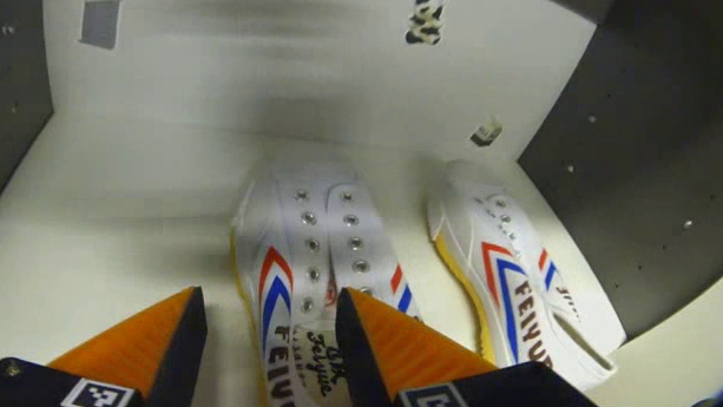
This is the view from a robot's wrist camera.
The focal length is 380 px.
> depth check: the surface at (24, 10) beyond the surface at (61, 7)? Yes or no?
no
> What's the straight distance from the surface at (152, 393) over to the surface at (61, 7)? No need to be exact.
~27 cm
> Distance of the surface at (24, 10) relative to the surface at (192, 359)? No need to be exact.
~25 cm
